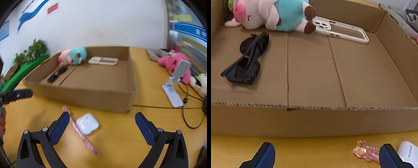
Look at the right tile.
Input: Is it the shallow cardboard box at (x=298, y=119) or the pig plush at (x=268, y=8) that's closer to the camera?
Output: The shallow cardboard box.
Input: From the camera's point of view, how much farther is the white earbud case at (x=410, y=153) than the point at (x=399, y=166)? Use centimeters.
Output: 11.5 cm.
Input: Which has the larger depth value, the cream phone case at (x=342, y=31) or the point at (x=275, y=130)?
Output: The cream phone case at (x=342, y=31).
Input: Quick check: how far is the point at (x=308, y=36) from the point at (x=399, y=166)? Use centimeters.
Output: 33.5 cm.
